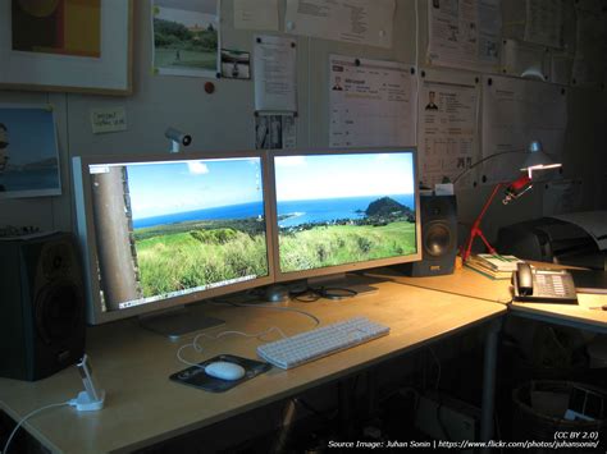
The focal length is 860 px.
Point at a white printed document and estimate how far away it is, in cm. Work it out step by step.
Pixel: (447, 131)
Endpoints: (441, 182), (451, 83)
Span in pixels = sqrt((451 - 441)^2 + (182 - 83)^2) = 100 px
Actual span: about 38.1 cm
Depth = focal length * actual span / span in pixels = 860 * 38.1 / 100 = 327.7 cm
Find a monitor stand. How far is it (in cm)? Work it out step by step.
Pixel: (178, 321)
Endpoints: (140, 324), (223, 320)
Span in pixels = sqrt((223 - 140)^2 + (324 - 320)^2) = 83 px
Actual span: about 21.6 cm
Depth = focal length * actual span / span in pixels = 860 * 21.6 / 83 = 223.8 cm
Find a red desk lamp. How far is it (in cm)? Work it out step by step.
Pixel: (511, 188)
Endpoints: (462, 258), (541, 142)
Span in pixels = sqrt((541 - 462)^2 + (258 - 142)^2) = 140 px
Actual span: about 43.7 cm
Depth = focal length * actual span / span in pixels = 860 * 43.7 / 140 = 268.4 cm
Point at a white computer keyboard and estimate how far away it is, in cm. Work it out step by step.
Pixel: (320, 342)
Endpoints: (261, 357), (387, 326)
Span in pixels = sqrt((387 - 261)^2 + (357 - 326)^2) = 130 px
Actual span: about 30.7 cm
Depth = focal length * actual span / span in pixels = 860 * 30.7 / 130 = 203.1 cm
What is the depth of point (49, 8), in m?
2.128
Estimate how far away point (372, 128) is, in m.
2.990
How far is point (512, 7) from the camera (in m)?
3.582
